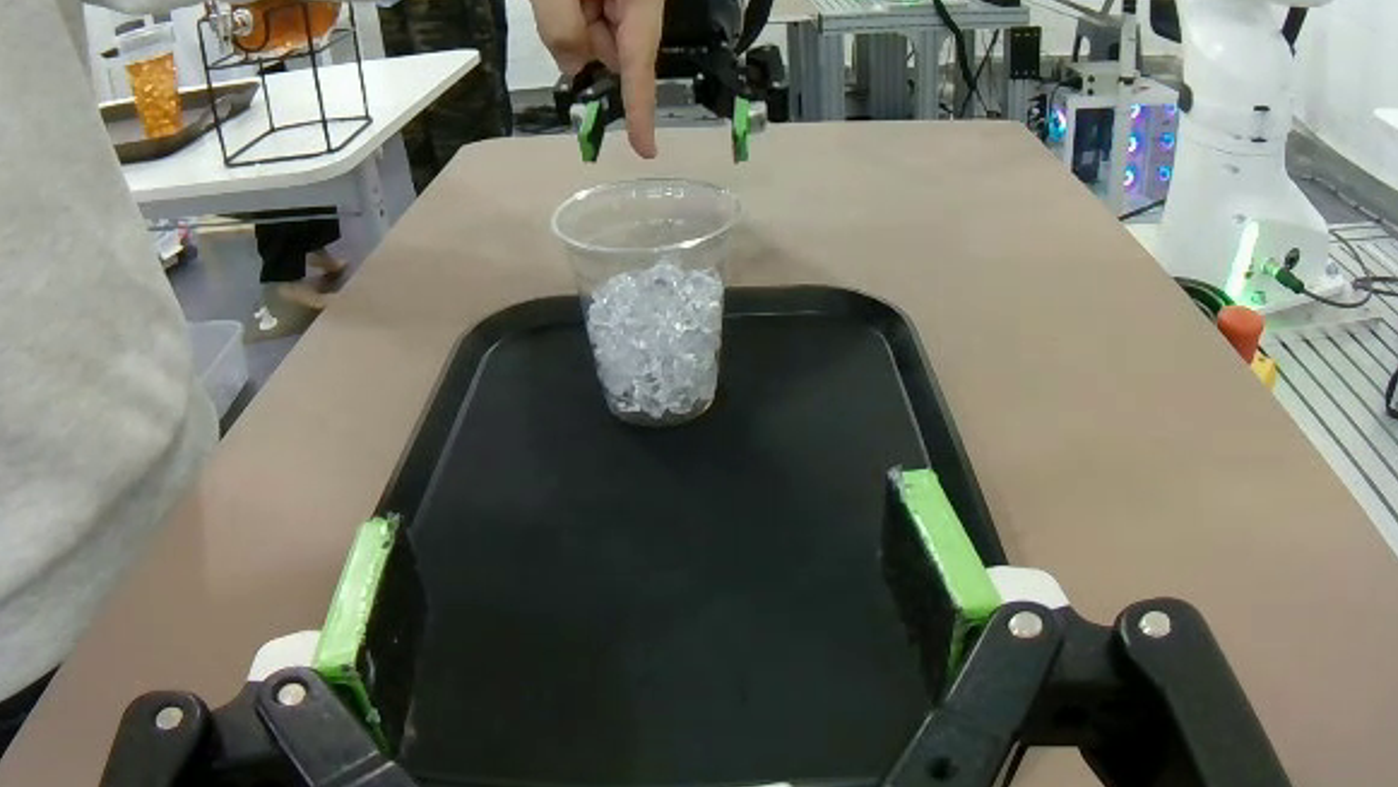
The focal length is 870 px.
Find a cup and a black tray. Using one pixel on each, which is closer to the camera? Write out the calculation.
Cup: at (626, 261), depth ≈ 39.3 cm
Black tray: at (665, 617), depth ≈ 32.4 cm
Comparison: 32.4 < 39.3
Answer: black tray
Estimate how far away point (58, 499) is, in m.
0.35
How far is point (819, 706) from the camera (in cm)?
28.0
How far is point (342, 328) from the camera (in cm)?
55.4
